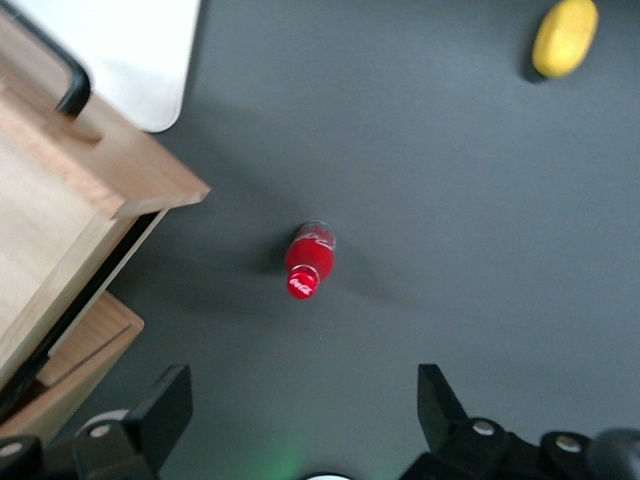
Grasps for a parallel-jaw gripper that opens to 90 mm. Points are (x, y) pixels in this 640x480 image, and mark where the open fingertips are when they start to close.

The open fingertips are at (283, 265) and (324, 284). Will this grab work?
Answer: Yes

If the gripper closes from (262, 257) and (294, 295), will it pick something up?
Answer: No

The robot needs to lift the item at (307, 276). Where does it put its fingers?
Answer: [[280, 274], [330, 274]]

